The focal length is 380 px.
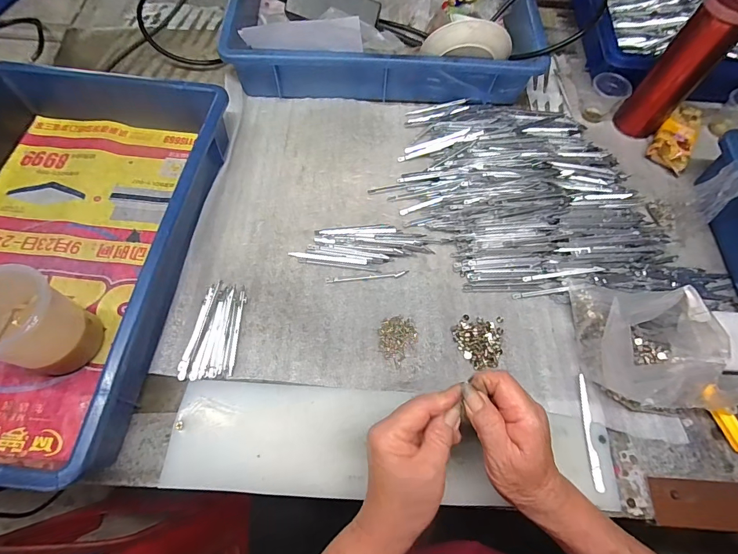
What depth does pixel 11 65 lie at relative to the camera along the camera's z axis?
0.44m

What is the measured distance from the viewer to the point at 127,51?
0.56m

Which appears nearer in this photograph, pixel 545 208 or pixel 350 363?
pixel 350 363

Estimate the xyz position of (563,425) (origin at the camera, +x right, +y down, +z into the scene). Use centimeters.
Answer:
(18.5, 14.1, 36.2)

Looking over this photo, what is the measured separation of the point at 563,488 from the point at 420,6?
0.60m

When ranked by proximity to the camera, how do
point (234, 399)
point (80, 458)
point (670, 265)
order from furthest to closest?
1. point (670, 265)
2. point (234, 399)
3. point (80, 458)

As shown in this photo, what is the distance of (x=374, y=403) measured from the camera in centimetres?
37.0

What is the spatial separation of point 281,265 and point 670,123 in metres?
0.55

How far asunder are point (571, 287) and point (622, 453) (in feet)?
0.55

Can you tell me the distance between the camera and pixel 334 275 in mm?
431

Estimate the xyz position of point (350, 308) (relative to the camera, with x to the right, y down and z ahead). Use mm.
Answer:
(-20, 34, 416)

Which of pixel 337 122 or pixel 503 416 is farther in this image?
pixel 337 122

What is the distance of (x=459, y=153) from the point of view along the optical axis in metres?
0.49

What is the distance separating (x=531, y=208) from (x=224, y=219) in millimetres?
359

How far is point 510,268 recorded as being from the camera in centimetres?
43.9

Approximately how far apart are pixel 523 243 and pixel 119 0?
72.2cm

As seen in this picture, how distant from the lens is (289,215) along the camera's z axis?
464 mm

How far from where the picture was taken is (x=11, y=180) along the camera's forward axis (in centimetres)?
45.0

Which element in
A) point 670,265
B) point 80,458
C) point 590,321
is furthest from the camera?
point 670,265

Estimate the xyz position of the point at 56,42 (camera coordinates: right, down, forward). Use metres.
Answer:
(-0.459, -0.344, 0.559)

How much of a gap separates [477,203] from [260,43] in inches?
13.08

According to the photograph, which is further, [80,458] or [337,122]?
[337,122]

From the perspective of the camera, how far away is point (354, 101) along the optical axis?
54.6cm
